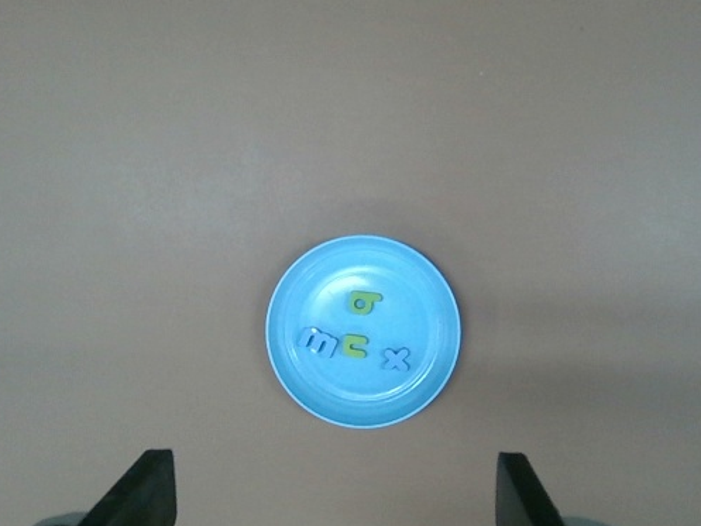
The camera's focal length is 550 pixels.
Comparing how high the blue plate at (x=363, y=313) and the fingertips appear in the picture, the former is higher.
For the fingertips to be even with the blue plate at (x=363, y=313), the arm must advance 41.5 cm.
